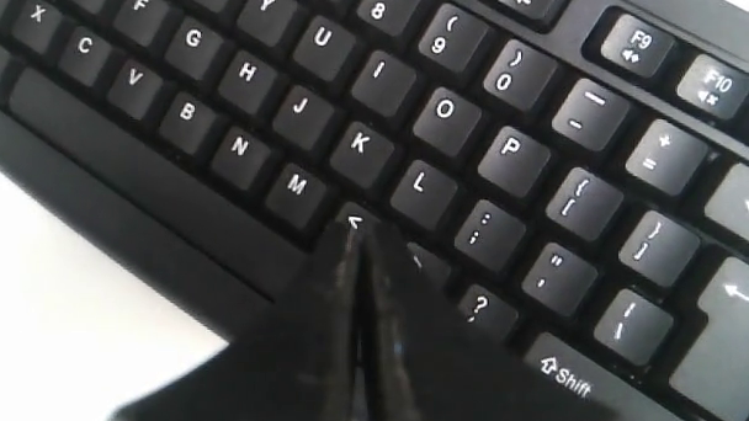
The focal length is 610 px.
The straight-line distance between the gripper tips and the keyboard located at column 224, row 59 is 8.3cm.
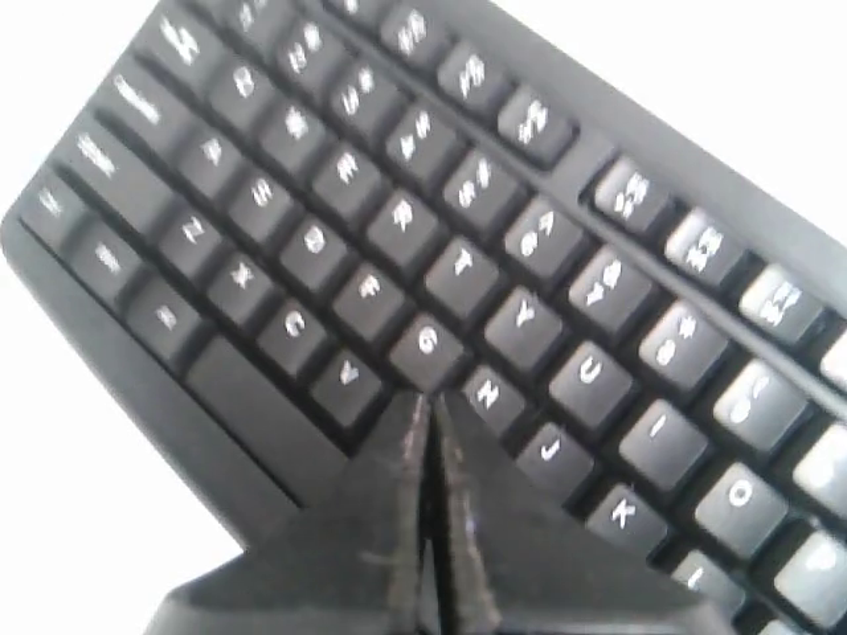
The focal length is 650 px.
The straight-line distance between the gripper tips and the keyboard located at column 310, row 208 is 8.0cm.
